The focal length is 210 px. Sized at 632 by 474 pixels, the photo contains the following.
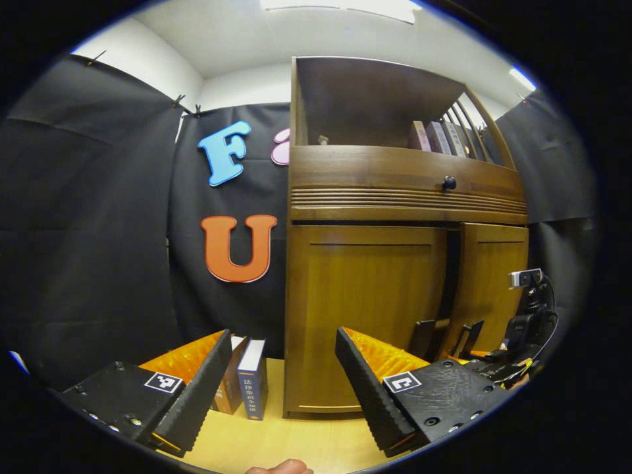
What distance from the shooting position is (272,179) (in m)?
0.794

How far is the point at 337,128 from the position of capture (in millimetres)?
718

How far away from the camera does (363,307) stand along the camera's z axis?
31.6cm

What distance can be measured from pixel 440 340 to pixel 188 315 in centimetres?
93.6

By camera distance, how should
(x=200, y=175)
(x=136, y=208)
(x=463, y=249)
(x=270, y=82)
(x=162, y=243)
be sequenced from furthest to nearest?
1. (x=270, y=82)
2. (x=200, y=175)
3. (x=162, y=243)
4. (x=136, y=208)
5. (x=463, y=249)

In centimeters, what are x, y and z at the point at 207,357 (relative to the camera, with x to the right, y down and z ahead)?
(-5.9, 7.8, 8.8)

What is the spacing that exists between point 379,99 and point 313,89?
222 millimetres

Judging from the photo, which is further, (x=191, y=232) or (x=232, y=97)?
(x=232, y=97)

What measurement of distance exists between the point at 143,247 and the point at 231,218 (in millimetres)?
368

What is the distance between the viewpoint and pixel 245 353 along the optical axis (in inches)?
14.87

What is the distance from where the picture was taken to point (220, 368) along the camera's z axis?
98 millimetres

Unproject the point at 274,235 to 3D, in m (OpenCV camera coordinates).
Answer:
(-0.160, -0.007, 0.794)

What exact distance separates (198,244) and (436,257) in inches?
31.75

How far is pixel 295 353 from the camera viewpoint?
0.321 meters

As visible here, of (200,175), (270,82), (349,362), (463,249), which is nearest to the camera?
(349,362)

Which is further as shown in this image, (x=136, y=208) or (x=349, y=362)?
(x=136, y=208)

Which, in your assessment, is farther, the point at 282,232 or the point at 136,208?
the point at 282,232

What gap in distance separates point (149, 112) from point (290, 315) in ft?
2.980

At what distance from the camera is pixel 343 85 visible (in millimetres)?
492

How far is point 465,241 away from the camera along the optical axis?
0.295m

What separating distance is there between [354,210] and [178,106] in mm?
946

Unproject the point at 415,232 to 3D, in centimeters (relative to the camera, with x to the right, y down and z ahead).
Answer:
(15.6, -0.9, 30.5)

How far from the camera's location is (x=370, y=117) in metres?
0.649
